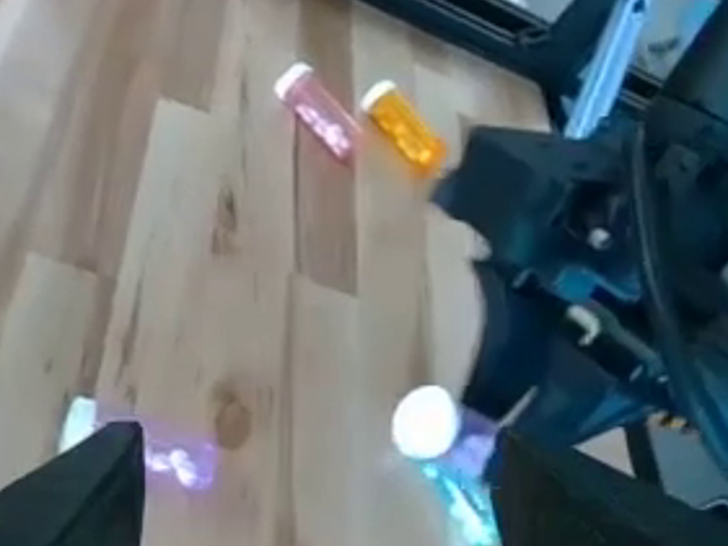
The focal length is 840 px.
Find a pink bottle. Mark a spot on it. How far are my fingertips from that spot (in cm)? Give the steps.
Where the fingertips would meet: pixel (336, 467), depth ≈ 11.0 cm
Pink bottle: pixel (301, 91), depth ≈ 52.8 cm
Ahead = object depth − fingertip depth = 52.8 − 11.0 = 41.8 cm
Right of the fingertips ≈ 1.7 cm
Down from the fingertips ≈ -16.3 cm
Straight-line distance = √(ahead² + right² + down²) = √(41.8² + 1.7² + (-16.3)²) = 44.9 cm
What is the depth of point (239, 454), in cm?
37.7
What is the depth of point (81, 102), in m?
0.46
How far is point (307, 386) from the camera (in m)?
0.41
